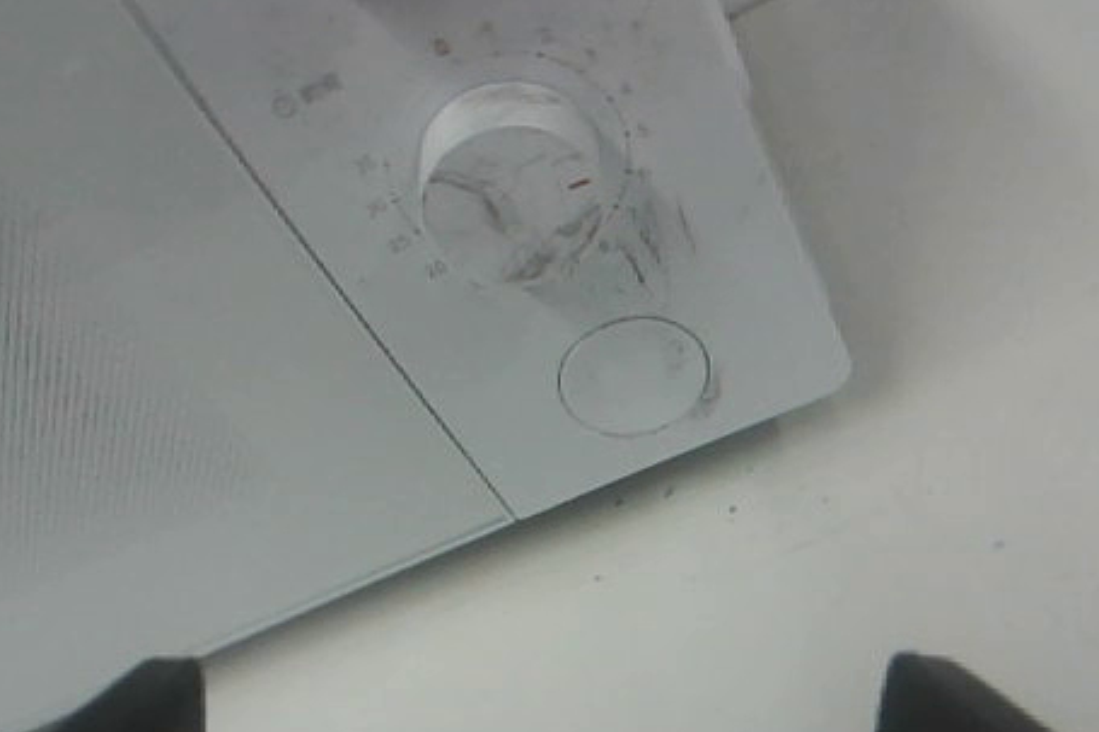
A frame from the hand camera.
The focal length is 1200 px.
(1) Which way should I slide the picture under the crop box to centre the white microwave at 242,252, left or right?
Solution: right
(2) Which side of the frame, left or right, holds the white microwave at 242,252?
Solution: left
